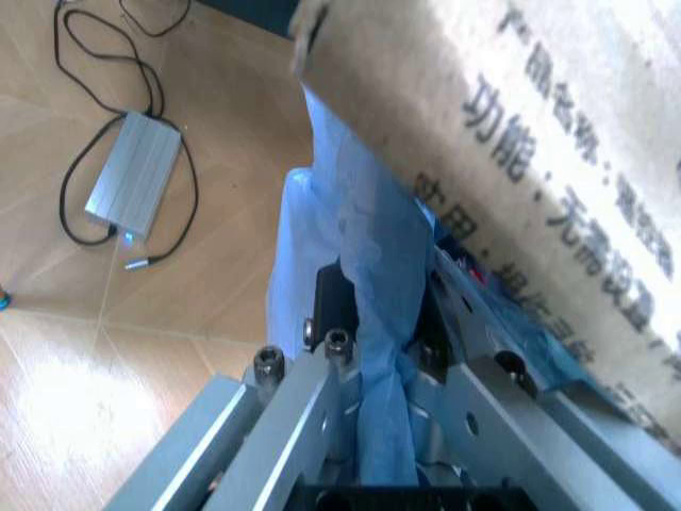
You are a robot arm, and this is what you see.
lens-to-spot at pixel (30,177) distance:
81 cm
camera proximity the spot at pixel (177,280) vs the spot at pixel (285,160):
the spot at pixel (177,280)
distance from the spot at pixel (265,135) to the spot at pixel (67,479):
81 cm
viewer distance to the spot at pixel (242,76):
113 cm
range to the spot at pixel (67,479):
68 cm
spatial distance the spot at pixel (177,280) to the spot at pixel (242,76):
56 cm
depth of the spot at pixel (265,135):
110 cm
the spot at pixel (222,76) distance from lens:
110 cm
